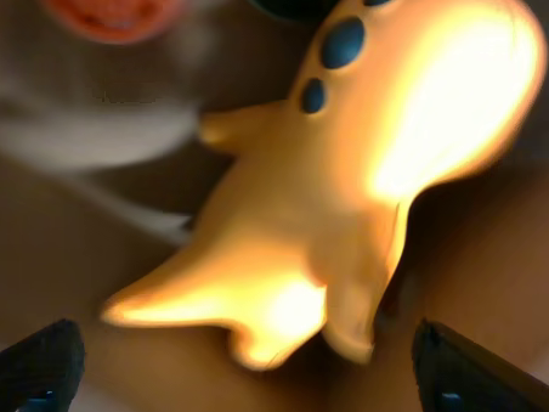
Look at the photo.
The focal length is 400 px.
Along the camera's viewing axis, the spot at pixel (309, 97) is 0.106 m out.
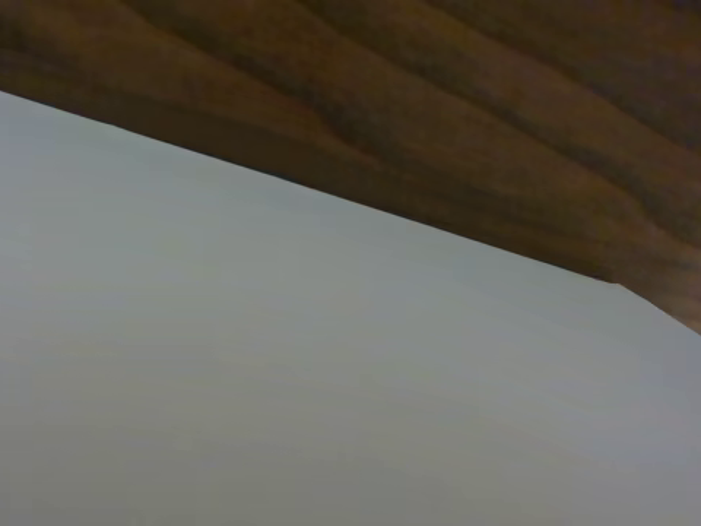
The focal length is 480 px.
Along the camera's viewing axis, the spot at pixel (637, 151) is 0.124 m out.
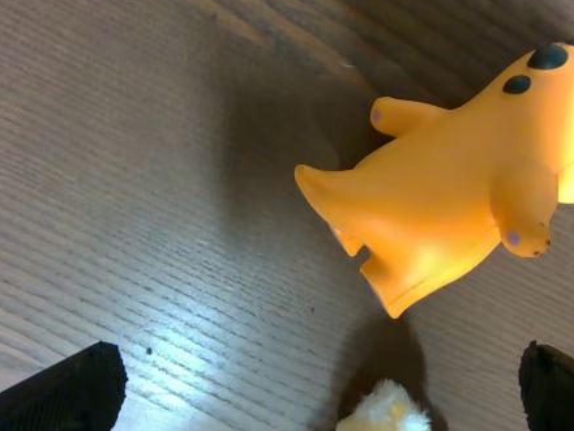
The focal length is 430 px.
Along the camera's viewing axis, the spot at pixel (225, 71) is 0.201 m out.
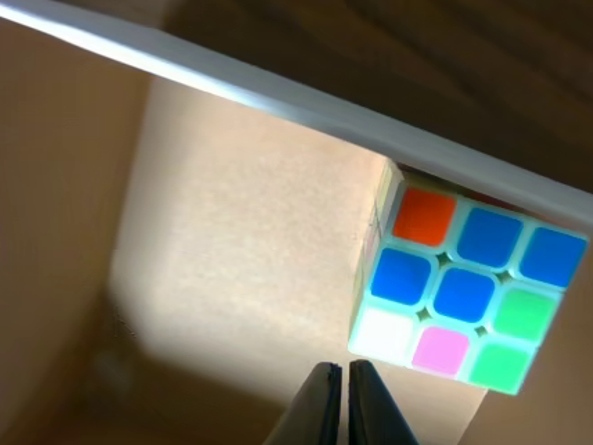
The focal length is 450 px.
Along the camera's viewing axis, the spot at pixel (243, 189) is 0.190 m out.
